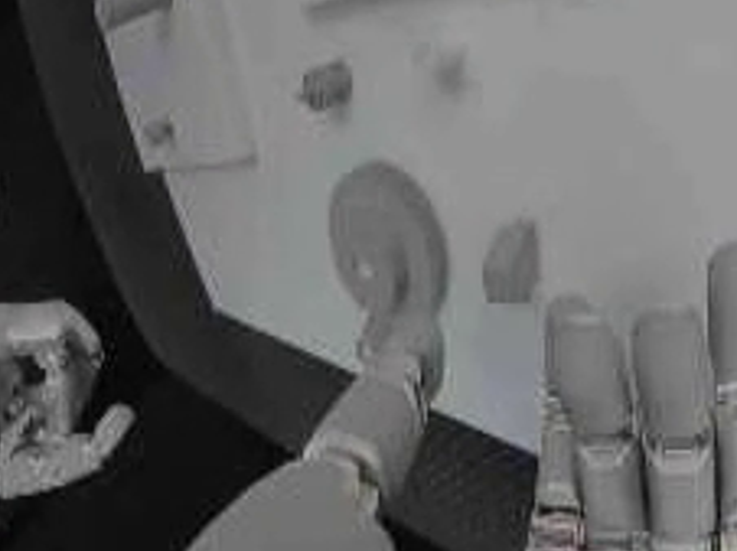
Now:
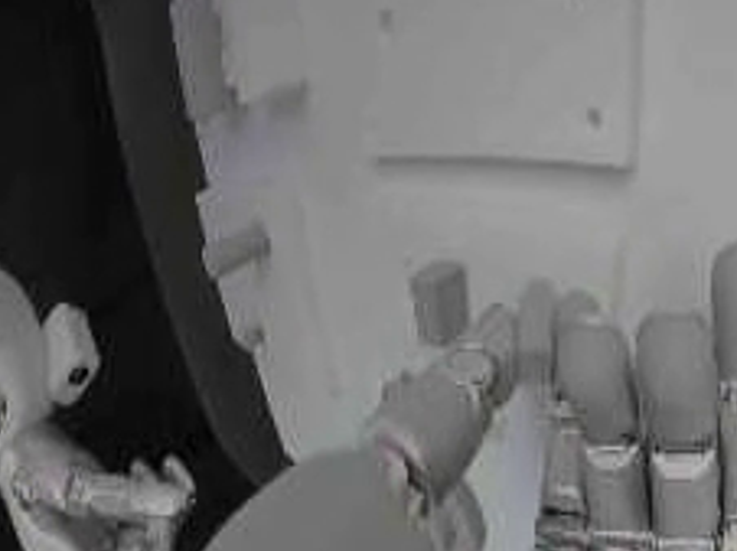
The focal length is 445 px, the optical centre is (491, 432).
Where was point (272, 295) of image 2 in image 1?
[177, 63]
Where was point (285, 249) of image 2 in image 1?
out of view
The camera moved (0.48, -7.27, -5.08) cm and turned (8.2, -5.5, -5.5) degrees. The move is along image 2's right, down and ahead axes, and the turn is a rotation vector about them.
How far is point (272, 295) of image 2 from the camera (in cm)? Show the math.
In image 1: (177, 63)
Lens distortion: too large to triangulate
Estimated depth ≈ 25.0 cm
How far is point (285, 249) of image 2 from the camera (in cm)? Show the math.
In image 1: out of view, so can't triangulate
Estimated depth ≈ 21.7 cm
